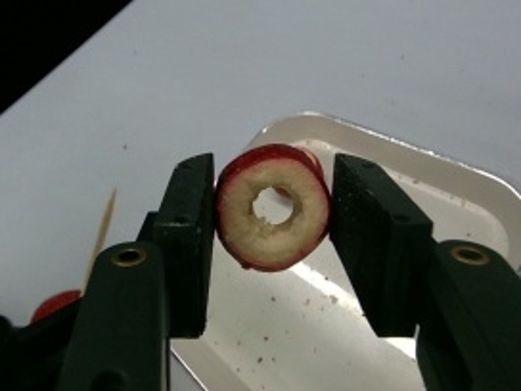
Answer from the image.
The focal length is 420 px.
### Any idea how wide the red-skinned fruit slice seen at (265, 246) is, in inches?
0.9 in

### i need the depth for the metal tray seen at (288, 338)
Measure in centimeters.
19.0 cm

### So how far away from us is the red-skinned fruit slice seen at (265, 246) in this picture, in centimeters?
8.2 cm

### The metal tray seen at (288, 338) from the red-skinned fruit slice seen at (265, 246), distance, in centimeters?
12.6 cm

